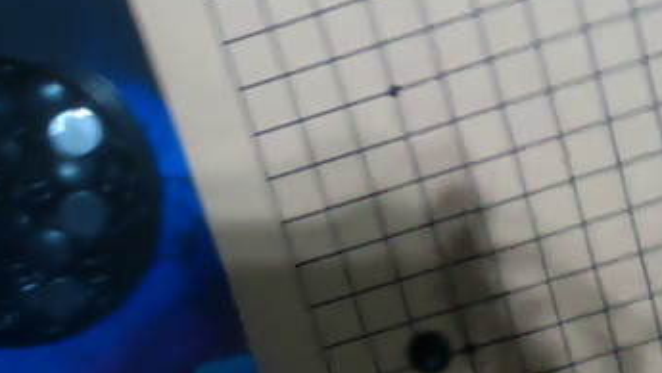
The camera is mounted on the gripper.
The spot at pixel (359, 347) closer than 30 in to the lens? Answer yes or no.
yes
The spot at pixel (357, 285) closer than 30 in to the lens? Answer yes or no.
yes
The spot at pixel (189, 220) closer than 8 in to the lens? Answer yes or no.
no
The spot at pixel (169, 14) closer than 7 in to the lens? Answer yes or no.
no
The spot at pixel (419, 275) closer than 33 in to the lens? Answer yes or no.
yes
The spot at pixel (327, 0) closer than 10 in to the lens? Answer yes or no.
no
